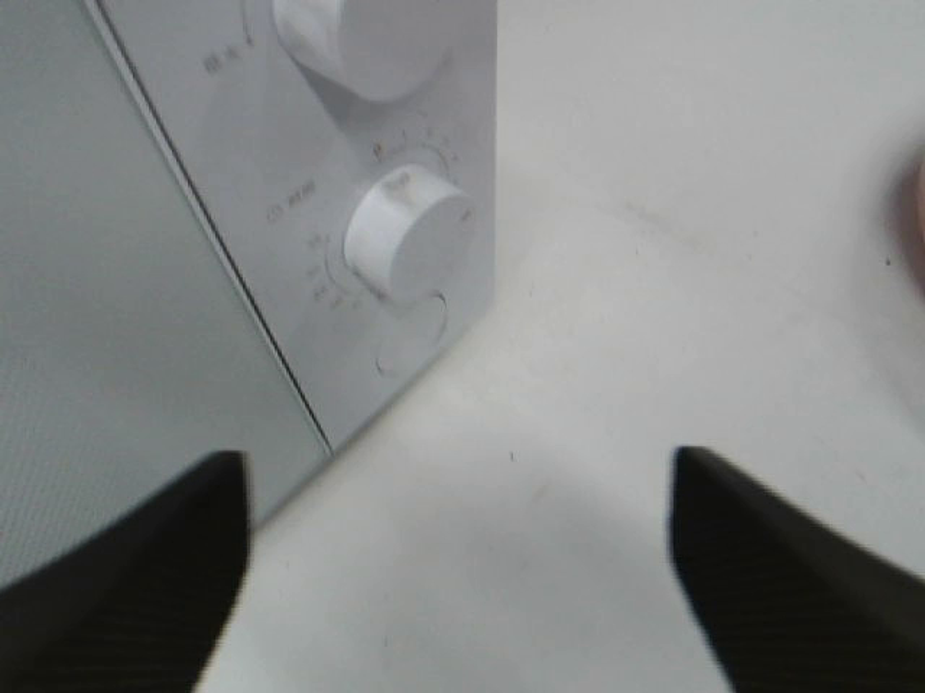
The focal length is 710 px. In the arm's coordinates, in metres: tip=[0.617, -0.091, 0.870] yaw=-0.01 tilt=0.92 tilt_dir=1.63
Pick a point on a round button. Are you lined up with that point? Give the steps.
Round button: at (408, 337)
Spot straight below the gripper: (489, 635)
Gap right in the picture ≈ -0.027 m
Gap up in the picture ≈ 0.097 m
Picture right, in the arm's axes = (cos(yaw), sin(yaw)) = (cos(-0.01), sin(-0.01)) = (1.000, -0.010)
Picture up, in the arm's axes = (-sin(yaw), cos(yaw)) = (0.010, 1.000)
Move = gap right · picture right + gap up · picture up = -0.027 · (1.000, -0.010) + 0.097 · (0.010, 1.000) = (-0.026, 0.097) m
Target = tip + move = (0.617, -0.091) + (-0.026, 0.097) = (0.591, 0.006) m
Distance to move = √((-0.026)² + 0.097²) = 0.100 m
Lined up (within 0.02 m)? 0.100 ≥ 0.02, so no
